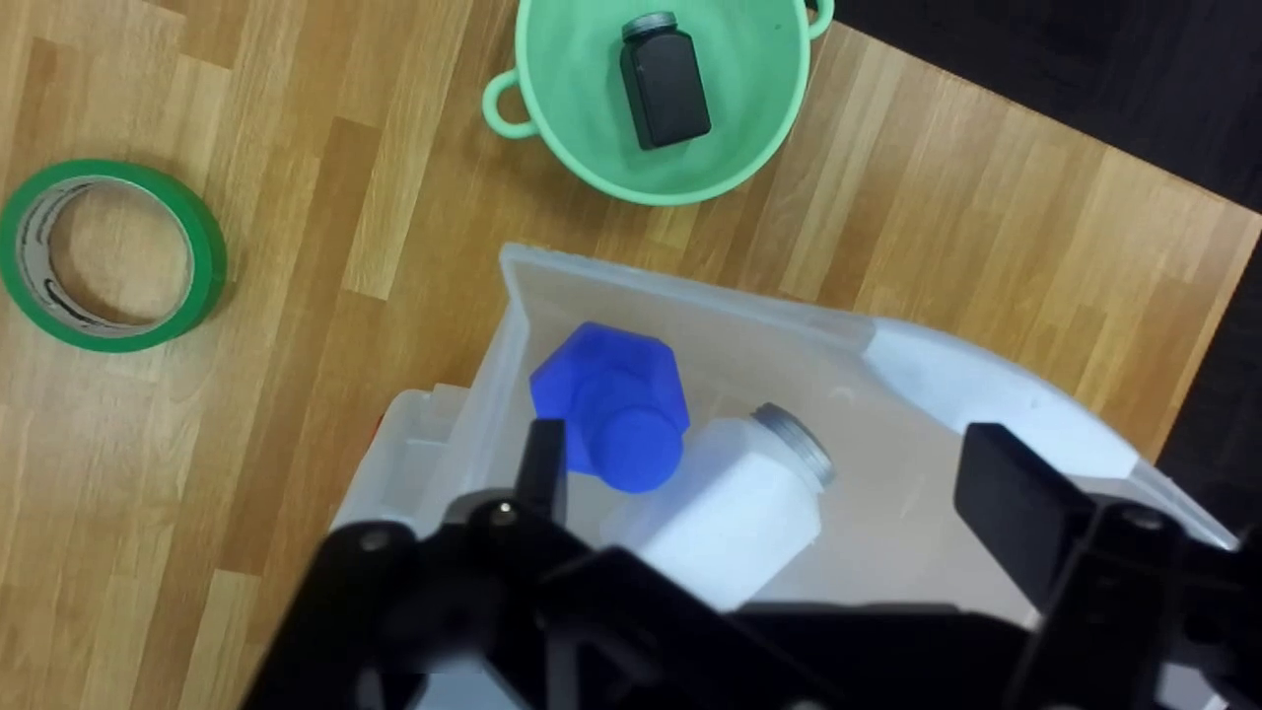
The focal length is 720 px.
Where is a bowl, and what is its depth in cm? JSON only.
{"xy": [753, 99], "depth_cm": 43.0}
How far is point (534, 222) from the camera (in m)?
0.436
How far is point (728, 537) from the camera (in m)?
0.202
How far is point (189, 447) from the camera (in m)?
0.426
